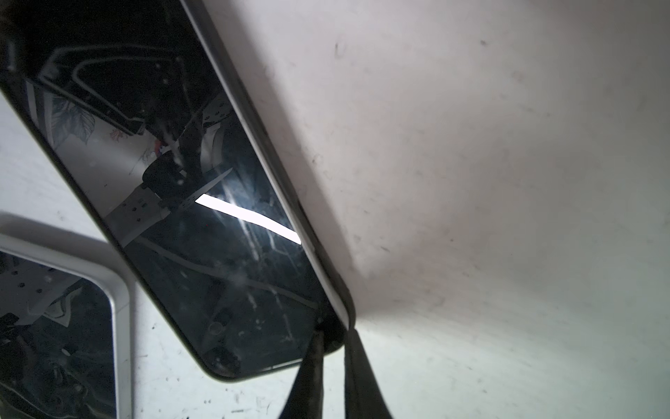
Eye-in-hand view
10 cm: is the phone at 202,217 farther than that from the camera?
nope
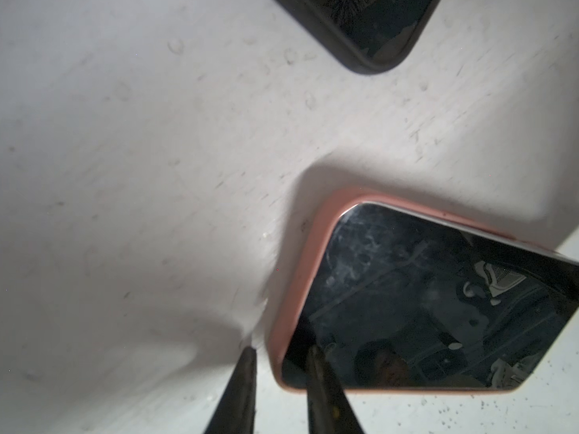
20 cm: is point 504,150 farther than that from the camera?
nope
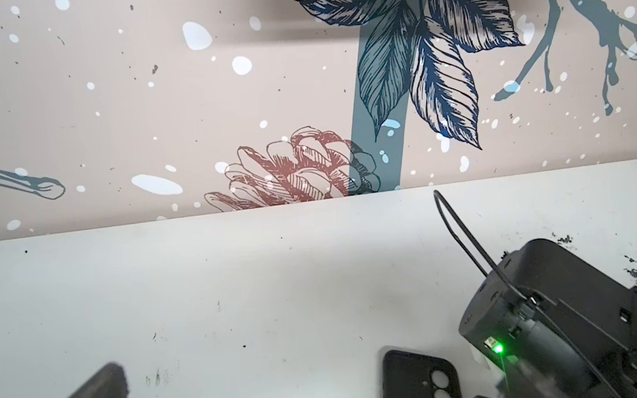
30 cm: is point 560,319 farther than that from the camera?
nope
